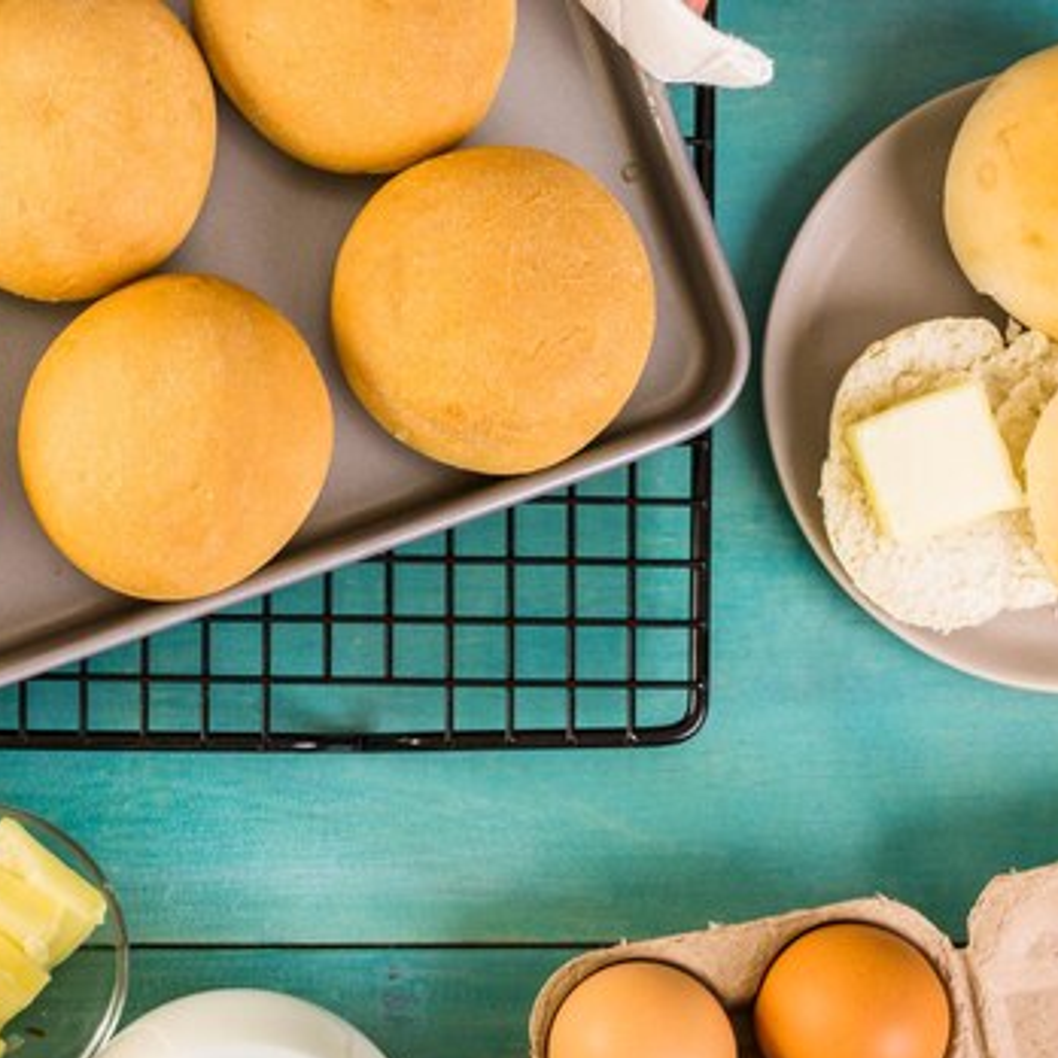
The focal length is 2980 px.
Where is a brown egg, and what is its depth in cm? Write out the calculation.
Pixel: (852, 1019)
Edge pixels: (761, 983), (943, 1056)
Size in the image = sqrt((943 - 761)^2 + (1056 - 983)^2) = 196 px
Actual size: about 4.6 cm
Distance = focal length * actual size / size in the image = 2980 * 4.6 / 196 = 69.9 cm
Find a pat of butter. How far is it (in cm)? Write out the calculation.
Pixel: (934, 463)
Edge pixels: (861, 475), (1007, 454)
Size in the image = sqrt((1007 - 861)^2 + (475 - 454)^2) = 148 px
Actual size: about 3.6 cm
Distance = focal length * actual size / size in the image = 2980 * 3.6 / 148 = 72.5 cm
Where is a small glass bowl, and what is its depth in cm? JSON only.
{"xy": [28, 1032], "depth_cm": 74.4}
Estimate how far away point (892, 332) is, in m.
0.753
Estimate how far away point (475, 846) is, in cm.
76.7
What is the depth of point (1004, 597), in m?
0.744
